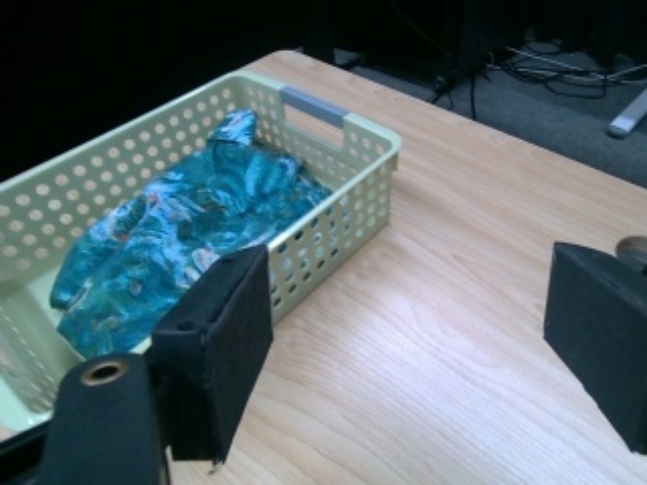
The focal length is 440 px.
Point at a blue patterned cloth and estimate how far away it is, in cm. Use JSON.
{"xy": [237, 190], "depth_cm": 38.4}
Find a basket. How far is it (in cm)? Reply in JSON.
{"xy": [11, 229], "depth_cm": 33.6}
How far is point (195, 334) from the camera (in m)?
0.065
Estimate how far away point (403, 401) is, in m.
0.288
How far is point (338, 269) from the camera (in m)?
0.364
